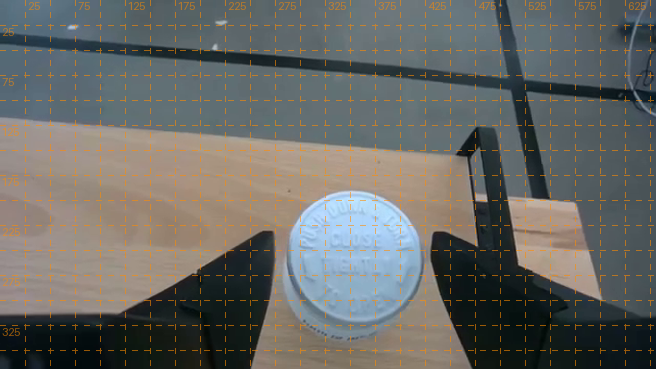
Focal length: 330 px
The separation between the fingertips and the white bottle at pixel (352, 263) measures 1.0 centimetres.
